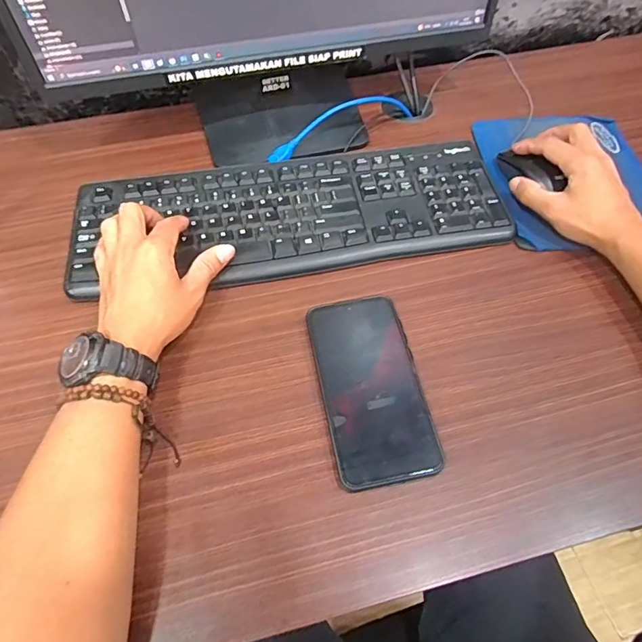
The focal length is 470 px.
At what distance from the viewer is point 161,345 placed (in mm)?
375

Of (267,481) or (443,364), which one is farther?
(443,364)

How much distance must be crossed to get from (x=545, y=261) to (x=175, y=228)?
36.0cm

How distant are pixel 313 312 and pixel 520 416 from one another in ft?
0.630

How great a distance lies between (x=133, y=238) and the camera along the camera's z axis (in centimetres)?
39.5

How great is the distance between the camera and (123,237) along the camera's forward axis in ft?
1.295

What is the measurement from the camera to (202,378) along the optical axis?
0.401 meters

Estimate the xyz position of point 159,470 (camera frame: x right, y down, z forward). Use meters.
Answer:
(-0.123, 0.114, 0.357)

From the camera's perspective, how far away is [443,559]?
1.062 feet

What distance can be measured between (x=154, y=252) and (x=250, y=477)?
19.5 centimetres

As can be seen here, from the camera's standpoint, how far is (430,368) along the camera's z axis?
0.407 metres

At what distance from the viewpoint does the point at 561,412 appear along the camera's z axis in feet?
1.248

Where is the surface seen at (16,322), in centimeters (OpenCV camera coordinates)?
(-28.0, 0.1, 43.2)

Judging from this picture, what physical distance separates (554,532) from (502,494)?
41 millimetres

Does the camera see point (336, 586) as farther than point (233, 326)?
No

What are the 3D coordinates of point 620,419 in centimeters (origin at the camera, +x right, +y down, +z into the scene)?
(24.3, 8.0, 38.1)

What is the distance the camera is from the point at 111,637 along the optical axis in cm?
27.1

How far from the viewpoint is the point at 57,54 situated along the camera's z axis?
457 millimetres

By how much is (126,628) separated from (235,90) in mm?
578

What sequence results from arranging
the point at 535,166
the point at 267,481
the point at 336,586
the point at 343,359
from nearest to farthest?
1. the point at 336,586
2. the point at 267,481
3. the point at 343,359
4. the point at 535,166

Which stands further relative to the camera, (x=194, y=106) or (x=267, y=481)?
(x=194, y=106)

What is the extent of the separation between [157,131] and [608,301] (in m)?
0.541

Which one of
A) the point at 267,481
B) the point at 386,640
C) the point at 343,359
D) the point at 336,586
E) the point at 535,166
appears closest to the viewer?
the point at 336,586
